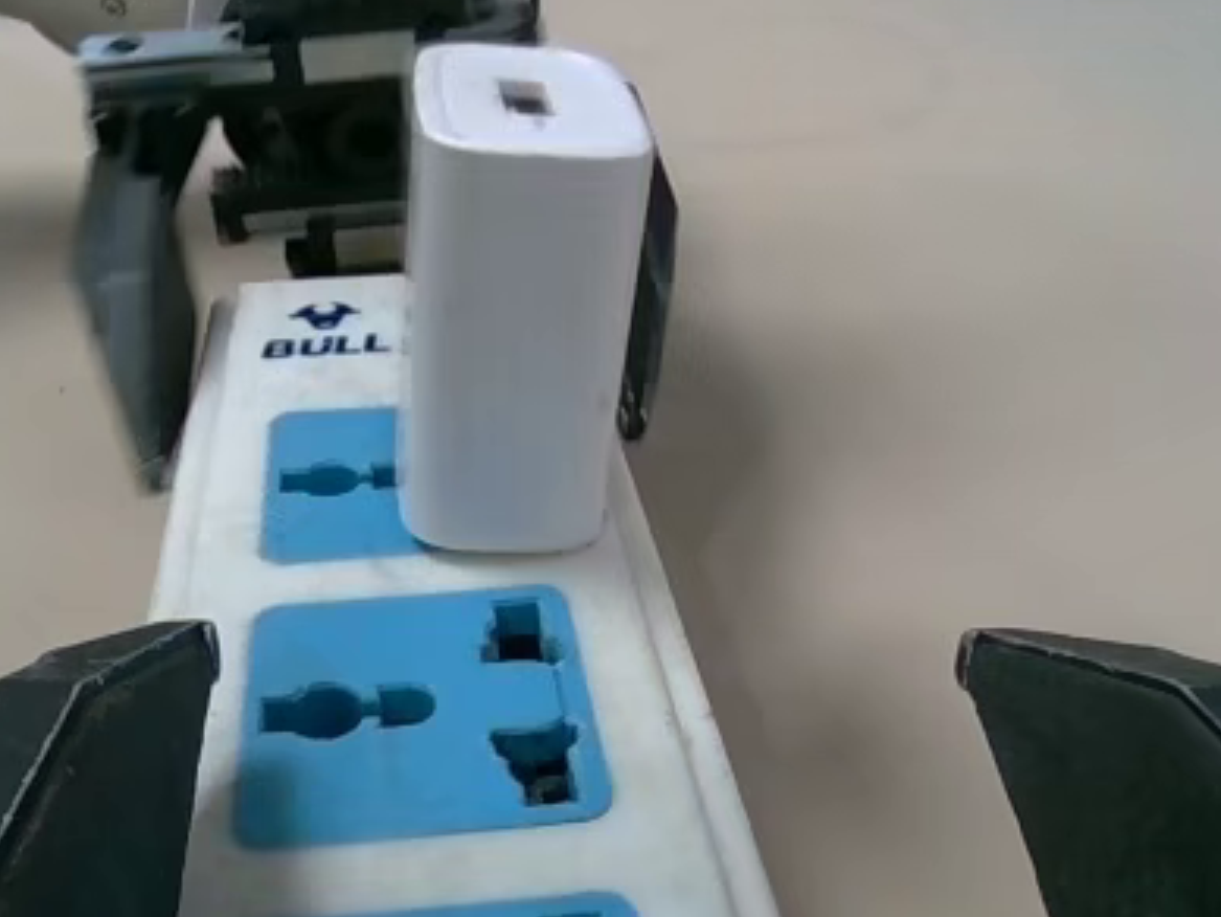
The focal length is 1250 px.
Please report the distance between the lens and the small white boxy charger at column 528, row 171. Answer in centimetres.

12.1 centimetres

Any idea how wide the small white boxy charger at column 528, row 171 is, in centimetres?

2.3 centimetres

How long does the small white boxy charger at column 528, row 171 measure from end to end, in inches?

2.2 inches

